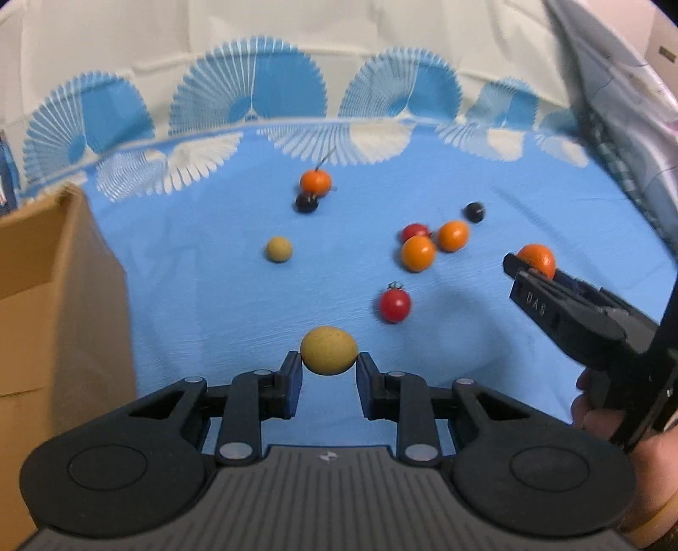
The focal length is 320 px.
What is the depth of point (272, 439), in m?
0.226
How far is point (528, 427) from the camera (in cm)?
6.1
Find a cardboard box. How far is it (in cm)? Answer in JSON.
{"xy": [67, 370], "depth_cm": 13.5}
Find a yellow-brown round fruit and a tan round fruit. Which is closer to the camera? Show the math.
Yellow-brown round fruit: pixel (328, 349), depth ≈ 14.2 cm
Tan round fruit: pixel (279, 249), depth ≈ 32.3 cm
Comparison: 14.2 < 32.3
Closer: yellow-brown round fruit
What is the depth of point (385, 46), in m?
0.445
